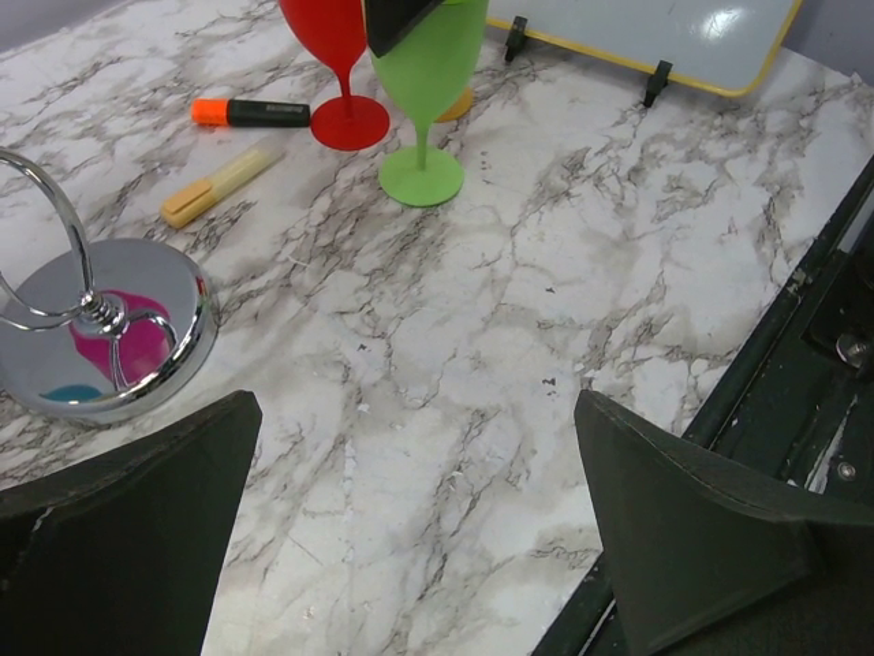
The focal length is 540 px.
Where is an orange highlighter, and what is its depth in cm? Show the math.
Position in the image: (253, 112)
Opposite edges: (190, 113), (310, 113)
Apparent span = 310 - 190 = 120 px
Actual span: about 10.9 cm
Depth = focal length * actual span / apparent span = 540 * 10.9 / 120 = 49.0 cm
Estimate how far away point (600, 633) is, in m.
0.309
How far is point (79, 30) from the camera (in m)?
0.559
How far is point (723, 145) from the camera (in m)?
0.514
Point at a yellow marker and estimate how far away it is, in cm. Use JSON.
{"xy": [226, 182], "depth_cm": 44.9}
